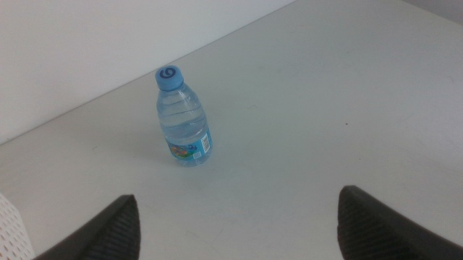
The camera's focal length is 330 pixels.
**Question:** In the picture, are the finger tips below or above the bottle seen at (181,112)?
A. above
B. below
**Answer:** B. below

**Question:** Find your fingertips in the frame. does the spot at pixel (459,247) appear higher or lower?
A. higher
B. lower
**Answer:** B. lower

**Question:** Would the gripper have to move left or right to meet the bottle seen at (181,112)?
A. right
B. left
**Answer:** B. left

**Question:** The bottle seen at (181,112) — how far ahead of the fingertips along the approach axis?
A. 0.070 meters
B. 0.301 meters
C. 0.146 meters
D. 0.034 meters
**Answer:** B. 0.301 meters

